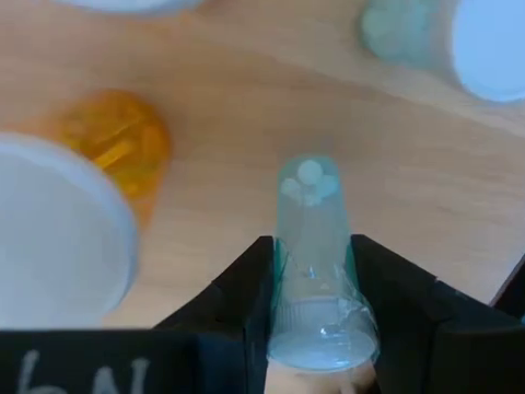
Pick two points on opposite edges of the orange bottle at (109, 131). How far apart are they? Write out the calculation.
True size ≈ 3.7 cm
Opposite edges: (77, 102), (162, 180)
Size in the image = √((162 - 77)² + (180 - 102)²) = 115 px
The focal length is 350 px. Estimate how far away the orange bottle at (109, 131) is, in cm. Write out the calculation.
Distance = focal length × true size / size in the image = 350 × 3.7 / 115 = 11.3 cm
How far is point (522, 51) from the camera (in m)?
0.062
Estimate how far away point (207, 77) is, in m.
0.116
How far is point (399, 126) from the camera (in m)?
0.130
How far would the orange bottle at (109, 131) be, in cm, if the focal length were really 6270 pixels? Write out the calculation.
Distance = focal length × true size / size in the image = 6270 × 3.7 / 115 = 201.7 cm
